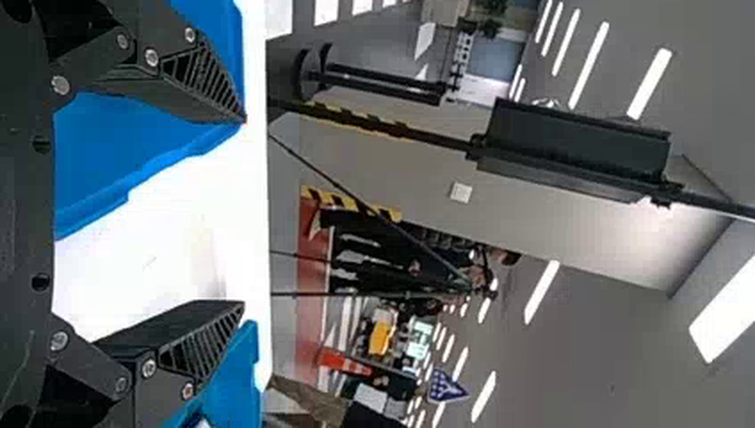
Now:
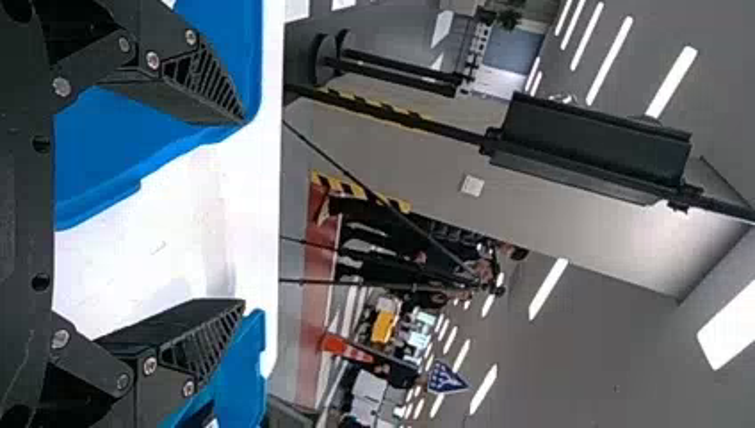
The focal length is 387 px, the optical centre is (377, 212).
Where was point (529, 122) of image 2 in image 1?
[513, 126]
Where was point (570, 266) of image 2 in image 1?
[562, 268]
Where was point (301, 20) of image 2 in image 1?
[284, 36]
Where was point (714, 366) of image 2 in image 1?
[708, 361]
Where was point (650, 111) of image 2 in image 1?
[630, 112]
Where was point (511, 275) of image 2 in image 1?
[505, 280]
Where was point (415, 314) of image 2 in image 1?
[412, 324]
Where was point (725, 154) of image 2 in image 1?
[704, 150]
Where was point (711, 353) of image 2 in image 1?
[704, 349]
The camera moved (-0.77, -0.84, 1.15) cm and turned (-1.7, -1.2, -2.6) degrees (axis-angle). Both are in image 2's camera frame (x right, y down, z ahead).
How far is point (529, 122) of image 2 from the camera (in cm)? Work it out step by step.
In image 1: (513, 126)
Lens distortion: small
Corrected for the turn = (513, 126) rotated by (1.7, 1.2, 2.6) degrees = (527, 120)
Parallax in x = 527 - 529 = -2 px, too small to triangulate
Depth by eye ≈ 159.8 cm
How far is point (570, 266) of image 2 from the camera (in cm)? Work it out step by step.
In image 1: (562, 268)
Lens distortion: small
Corrected for the turn = (562, 268) rotated by (1.7, 1.2, 2.6) degrees = (569, 265)
Parallax in x = 569 - 570 = -1 px, too small to triangulate
Depth by eye ≈ 456.4 cm
